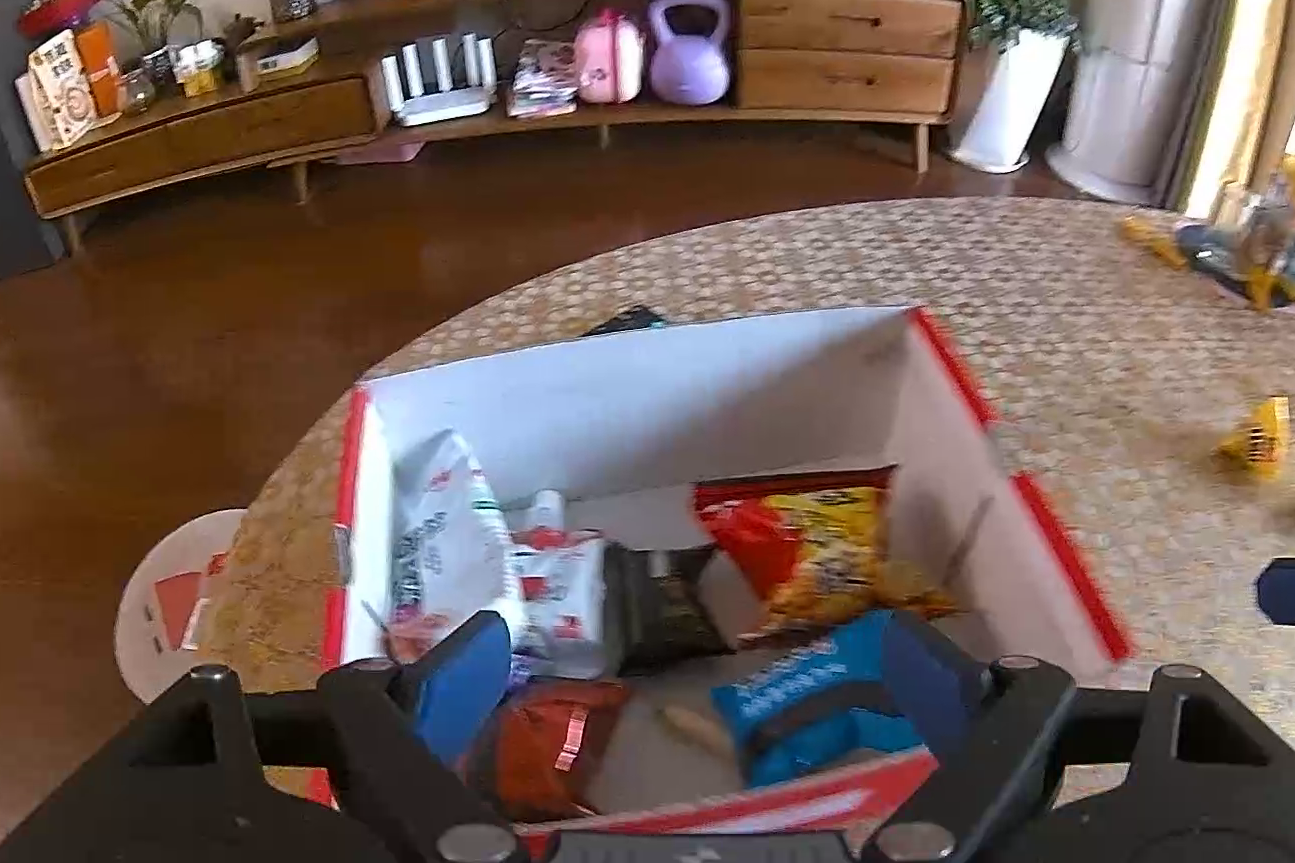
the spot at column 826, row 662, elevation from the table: 61 millimeters
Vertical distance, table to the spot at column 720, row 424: 44 millimeters
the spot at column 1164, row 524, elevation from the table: 0 millimeters
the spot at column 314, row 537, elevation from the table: 0 millimeters
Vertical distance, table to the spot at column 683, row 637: 29 millimeters
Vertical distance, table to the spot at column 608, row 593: 28 millimeters
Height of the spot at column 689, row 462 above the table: 20 millimeters
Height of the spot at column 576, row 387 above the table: 83 millimeters
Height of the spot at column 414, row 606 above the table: 54 millimeters
